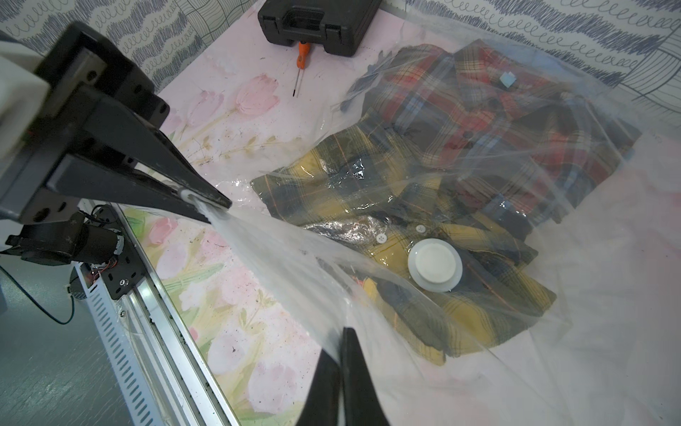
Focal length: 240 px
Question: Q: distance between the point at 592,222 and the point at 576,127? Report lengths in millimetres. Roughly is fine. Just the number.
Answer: 125

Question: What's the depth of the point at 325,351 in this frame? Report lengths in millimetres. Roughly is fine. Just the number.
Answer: 80

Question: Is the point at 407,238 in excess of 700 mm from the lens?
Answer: No

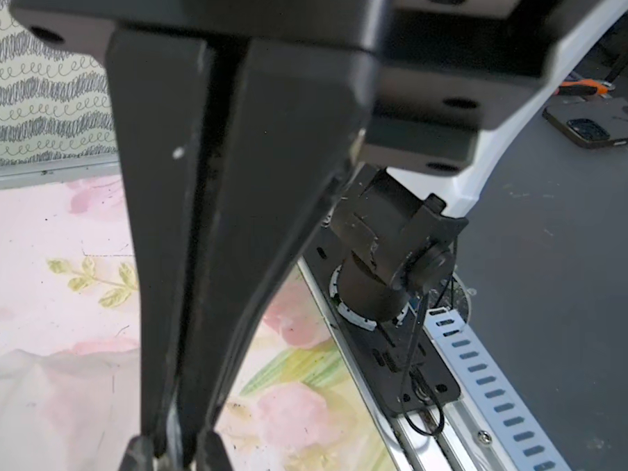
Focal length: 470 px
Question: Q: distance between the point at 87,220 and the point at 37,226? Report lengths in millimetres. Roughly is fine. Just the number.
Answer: 54

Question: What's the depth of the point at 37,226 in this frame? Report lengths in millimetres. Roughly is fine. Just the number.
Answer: 442

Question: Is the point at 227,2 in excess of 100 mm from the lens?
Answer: No

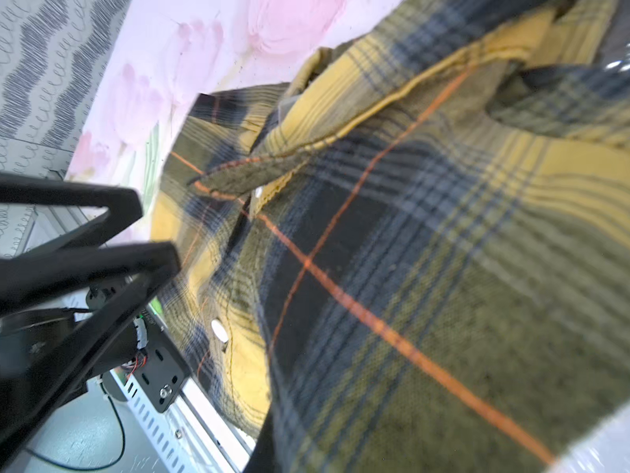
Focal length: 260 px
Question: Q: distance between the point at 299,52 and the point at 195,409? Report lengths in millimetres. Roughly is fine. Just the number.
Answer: 392

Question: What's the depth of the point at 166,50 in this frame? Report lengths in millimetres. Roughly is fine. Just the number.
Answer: 335

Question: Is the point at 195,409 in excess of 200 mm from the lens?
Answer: Yes

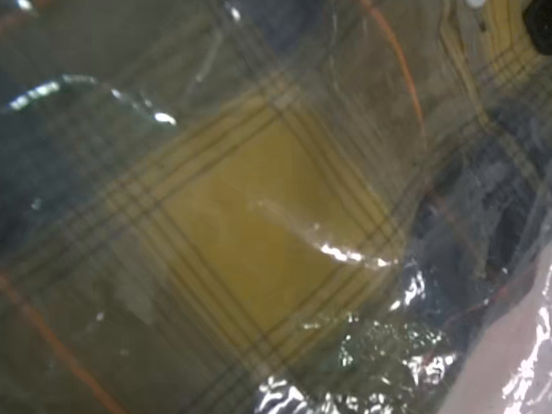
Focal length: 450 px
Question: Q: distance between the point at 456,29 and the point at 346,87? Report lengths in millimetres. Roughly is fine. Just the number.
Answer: 40

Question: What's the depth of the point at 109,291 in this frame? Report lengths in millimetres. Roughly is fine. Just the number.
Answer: 100

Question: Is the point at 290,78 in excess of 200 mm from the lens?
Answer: No

